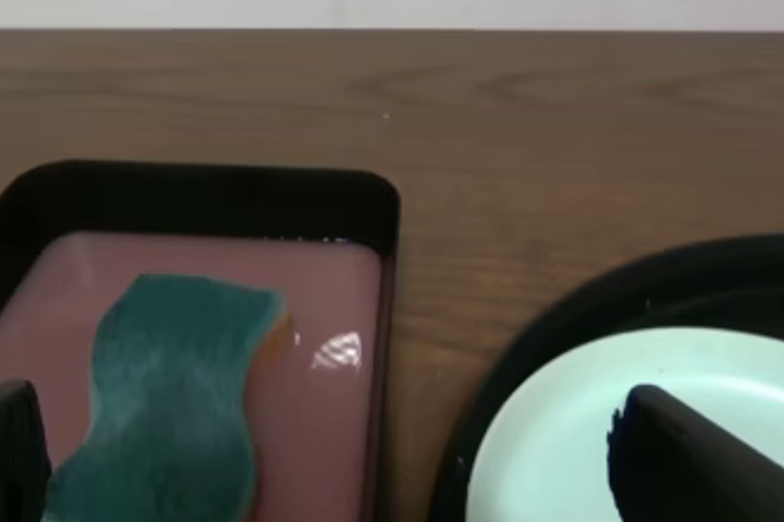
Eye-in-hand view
horizontal and vertical fingertip correction for the sponge at [152, 485] (millimetres):
55 to the left and 125 down
the tray at [778, 284] range from camera (millimetres):
337
the tray at [778, 284] left/right from fingers (millimetres):
198 to the right
